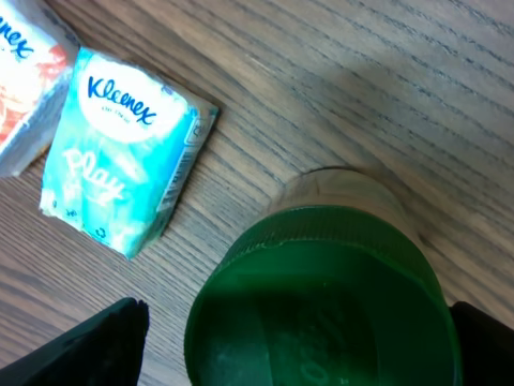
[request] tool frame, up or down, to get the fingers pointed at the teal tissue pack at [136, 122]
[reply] Move up.
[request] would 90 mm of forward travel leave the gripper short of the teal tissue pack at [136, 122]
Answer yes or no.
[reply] No.
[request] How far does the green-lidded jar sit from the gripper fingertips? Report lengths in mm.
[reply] 21 mm in a straight line.
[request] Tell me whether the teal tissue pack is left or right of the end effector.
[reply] For the teal tissue pack, it's left.
